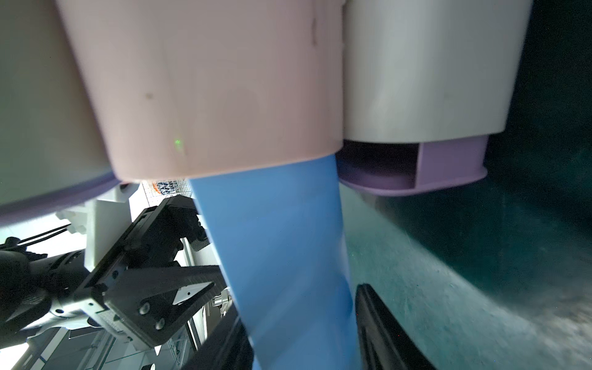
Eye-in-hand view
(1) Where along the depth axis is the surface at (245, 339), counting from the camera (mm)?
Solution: 76 millimetres
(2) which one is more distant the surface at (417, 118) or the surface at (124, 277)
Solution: the surface at (124, 277)
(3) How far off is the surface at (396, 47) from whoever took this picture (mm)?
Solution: 52 millimetres
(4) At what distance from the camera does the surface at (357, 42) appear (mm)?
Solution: 55 millimetres
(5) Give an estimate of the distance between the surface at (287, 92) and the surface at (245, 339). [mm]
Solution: 80 millimetres
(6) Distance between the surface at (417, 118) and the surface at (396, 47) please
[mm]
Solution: 18 millimetres
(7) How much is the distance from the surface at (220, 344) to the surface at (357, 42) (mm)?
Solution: 90 millimetres
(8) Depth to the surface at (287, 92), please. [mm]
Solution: 51 millimetres
